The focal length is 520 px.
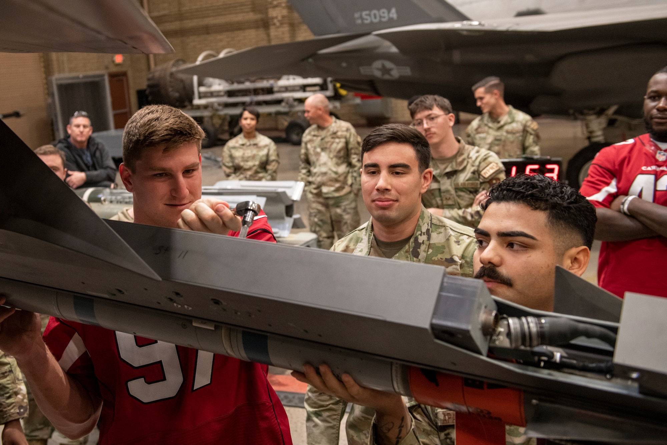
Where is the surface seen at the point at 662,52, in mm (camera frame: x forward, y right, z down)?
(6859, 4349, -2242)

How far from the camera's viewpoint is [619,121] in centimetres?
952

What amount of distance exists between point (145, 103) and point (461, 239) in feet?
55.3

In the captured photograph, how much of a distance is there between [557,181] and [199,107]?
1495cm

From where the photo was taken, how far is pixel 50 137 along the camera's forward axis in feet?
51.7

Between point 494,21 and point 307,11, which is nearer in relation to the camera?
point 494,21

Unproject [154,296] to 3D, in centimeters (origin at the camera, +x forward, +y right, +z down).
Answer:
(124, -43, 18)

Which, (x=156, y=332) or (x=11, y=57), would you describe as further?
(x=11, y=57)

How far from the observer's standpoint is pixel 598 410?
3.11 ft

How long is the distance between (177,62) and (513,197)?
51.2 ft

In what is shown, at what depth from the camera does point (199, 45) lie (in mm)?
18906

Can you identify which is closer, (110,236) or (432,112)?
(110,236)

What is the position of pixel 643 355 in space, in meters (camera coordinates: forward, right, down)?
(0.83, 0.49, 0.21)

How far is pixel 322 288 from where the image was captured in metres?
1.00

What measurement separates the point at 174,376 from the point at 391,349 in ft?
2.73

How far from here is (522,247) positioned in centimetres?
144

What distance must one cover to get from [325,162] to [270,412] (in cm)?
516

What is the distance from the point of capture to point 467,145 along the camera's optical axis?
4125mm

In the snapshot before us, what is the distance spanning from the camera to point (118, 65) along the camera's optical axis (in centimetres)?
1855

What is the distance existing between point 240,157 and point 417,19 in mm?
4023

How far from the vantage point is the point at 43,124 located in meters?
15.4

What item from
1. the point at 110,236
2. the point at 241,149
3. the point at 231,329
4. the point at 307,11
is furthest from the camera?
the point at 307,11

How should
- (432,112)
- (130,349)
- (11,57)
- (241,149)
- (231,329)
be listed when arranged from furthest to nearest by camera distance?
(11,57) → (241,149) → (432,112) → (130,349) → (231,329)
